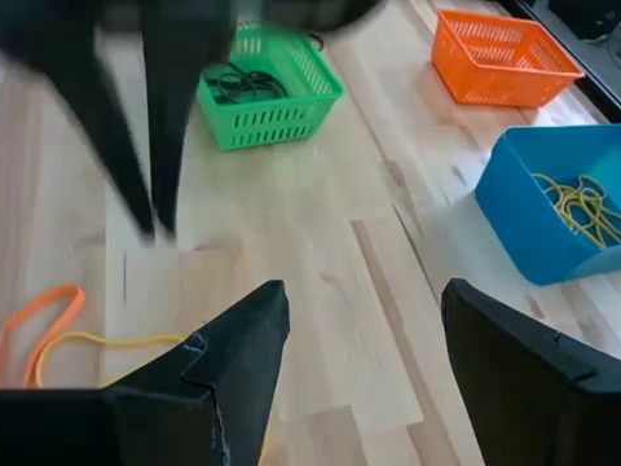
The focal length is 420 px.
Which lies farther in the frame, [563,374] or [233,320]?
[233,320]

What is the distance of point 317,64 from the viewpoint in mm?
367

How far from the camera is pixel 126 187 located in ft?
0.485

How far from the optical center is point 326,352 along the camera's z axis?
27.1 cm

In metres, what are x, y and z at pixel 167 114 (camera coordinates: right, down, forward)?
(-0.048, -0.040, 0.145)

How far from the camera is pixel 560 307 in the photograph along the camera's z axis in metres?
0.329

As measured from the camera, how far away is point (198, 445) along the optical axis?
52mm

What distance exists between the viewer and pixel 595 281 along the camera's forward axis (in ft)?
1.156

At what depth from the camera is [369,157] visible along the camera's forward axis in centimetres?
38.9

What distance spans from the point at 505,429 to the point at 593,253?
0.865ft

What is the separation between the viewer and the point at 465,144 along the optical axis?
16.94 inches

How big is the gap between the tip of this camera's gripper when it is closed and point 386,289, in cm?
20.5

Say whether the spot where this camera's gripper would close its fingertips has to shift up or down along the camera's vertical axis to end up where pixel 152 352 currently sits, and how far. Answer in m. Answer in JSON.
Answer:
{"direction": "down", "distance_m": 0.052}

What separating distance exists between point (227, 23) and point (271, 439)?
0.681ft

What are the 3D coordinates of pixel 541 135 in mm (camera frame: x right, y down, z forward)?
(206, -87, 365)

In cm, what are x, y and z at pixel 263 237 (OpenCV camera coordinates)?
(-3.4, 0.3, 31.4)

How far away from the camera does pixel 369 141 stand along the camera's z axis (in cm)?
40.2

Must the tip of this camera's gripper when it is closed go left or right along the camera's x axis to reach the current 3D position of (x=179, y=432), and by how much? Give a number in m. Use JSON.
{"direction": "left", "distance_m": 0.030}

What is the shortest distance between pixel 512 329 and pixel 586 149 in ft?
1.356

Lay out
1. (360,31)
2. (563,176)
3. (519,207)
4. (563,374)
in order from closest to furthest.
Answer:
1. (563,374)
2. (519,207)
3. (563,176)
4. (360,31)

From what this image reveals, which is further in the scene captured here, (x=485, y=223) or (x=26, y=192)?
(x=485, y=223)

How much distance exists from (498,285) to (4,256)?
346mm

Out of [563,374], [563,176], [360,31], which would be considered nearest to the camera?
[563,374]

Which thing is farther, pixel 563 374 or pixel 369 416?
pixel 369 416

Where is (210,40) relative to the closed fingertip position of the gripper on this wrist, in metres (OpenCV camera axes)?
(-0.050, -0.083, 0.035)

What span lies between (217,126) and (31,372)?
197 mm

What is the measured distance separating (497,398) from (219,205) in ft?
0.890
